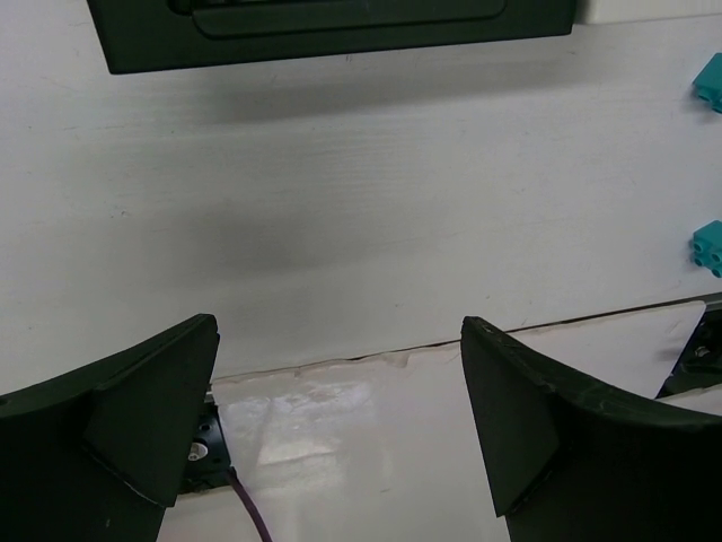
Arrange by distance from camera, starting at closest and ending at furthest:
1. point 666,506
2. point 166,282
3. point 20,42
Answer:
point 666,506 → point 20,42 → point 166,282

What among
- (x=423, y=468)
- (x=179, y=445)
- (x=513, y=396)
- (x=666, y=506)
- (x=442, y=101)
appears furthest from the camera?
(x=423, y=468)

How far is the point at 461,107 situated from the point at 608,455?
0.716 feet

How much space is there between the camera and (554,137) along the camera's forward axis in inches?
10.48

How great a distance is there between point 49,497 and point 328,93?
206 mm

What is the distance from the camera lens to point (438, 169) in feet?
0.860

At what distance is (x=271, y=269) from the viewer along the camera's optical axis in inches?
10.77

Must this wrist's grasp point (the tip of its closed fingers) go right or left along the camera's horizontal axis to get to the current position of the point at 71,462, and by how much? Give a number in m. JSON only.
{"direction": "left", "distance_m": 0.043}

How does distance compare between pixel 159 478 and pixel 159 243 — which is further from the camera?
pixel 159 243

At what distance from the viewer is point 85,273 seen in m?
0.250

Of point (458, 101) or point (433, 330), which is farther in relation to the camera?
point (433, 330)

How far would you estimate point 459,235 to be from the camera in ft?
0.951

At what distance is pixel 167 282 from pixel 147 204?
50mm

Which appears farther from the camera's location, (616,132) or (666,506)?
(616,132)

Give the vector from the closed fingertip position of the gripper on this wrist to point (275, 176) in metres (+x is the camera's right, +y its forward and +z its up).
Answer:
(-0.037, 0.094, 0.071)

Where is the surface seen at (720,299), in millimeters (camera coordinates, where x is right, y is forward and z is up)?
(322, 384, -21)

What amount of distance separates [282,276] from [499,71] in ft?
0.559

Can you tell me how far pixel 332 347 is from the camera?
12.50 inches

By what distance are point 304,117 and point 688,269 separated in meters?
0.331

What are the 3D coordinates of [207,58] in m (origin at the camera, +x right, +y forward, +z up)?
(-0.031, 0.093, 0.046)

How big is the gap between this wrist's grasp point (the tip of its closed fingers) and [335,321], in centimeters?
15.7

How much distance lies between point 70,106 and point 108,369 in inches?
6.63

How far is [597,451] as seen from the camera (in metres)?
0.066

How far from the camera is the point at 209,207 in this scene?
244mm

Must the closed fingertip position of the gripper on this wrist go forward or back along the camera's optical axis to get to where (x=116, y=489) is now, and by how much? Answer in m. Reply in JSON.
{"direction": "back", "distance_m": 0.060}

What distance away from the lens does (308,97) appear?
22.5cm

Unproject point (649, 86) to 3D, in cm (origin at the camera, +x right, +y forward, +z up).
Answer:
(17.7, 26.2, 11.3)
